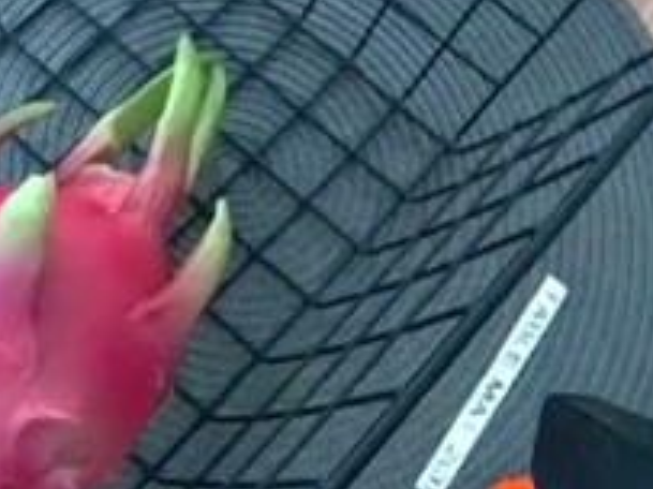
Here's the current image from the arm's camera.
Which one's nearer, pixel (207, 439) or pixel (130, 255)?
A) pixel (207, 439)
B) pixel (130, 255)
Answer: B) pixel (130, 255)
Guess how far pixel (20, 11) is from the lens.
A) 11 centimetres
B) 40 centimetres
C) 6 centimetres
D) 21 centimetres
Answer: B) 40 centimetres
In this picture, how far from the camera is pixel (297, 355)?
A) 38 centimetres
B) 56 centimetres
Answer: A) 38 centimetres
